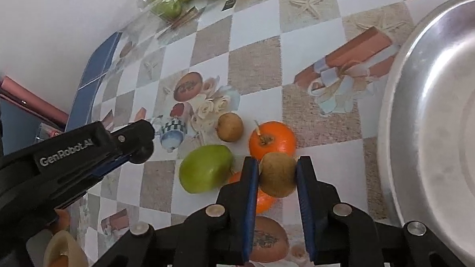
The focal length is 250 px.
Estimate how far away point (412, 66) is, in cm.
15.1
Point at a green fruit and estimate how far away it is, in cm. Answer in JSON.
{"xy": [205, 168], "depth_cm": 19.7}
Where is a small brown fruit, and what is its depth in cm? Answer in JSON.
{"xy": [276, 175], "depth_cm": 12.0}
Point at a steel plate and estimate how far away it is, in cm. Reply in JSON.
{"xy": [428, 74], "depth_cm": 15.7}
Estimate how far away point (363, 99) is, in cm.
18.6
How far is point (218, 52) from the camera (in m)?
0.292
